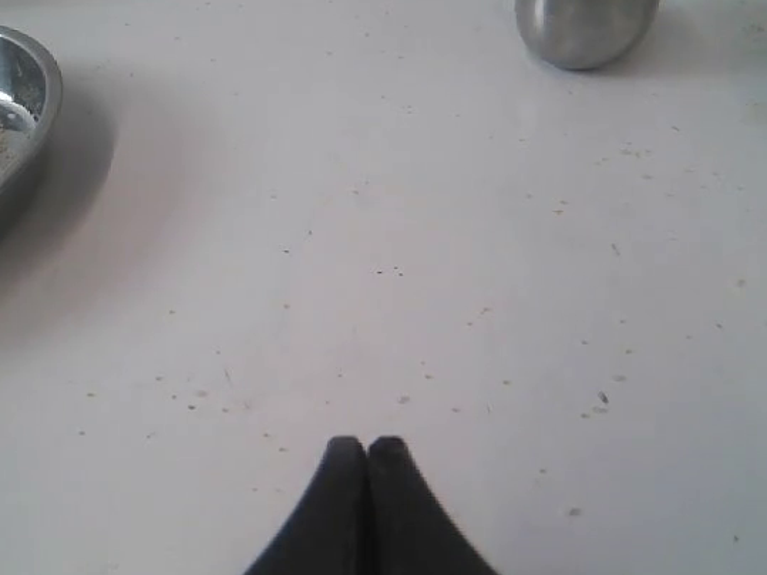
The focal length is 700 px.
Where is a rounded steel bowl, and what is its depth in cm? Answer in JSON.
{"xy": [578, 30], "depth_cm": 37.8}
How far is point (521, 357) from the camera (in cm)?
27.3
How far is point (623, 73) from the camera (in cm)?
39.7
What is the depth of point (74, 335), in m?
0.299
